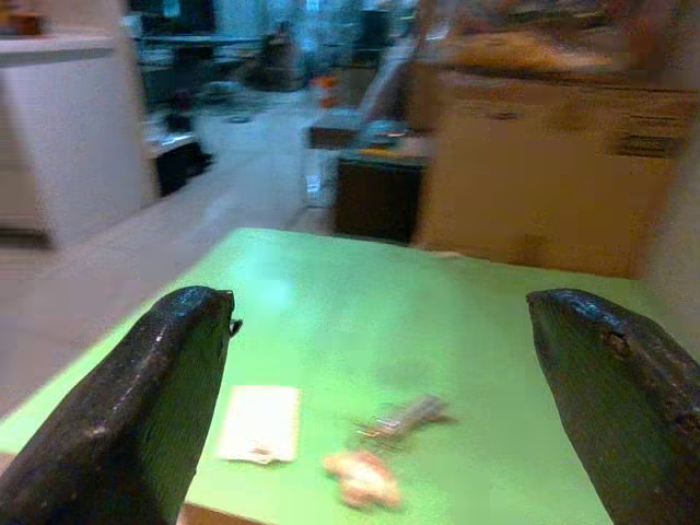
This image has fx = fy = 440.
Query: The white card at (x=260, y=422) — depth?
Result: That's 371 millimetres.
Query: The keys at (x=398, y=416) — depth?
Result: That's 376 millimetres.
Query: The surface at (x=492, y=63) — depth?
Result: That's 667 millimetres.
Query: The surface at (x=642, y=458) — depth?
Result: That's 69 millimetres.
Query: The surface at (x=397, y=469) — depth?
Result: That's 338 millimetres.
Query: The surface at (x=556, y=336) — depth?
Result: That's 89 millimetres.
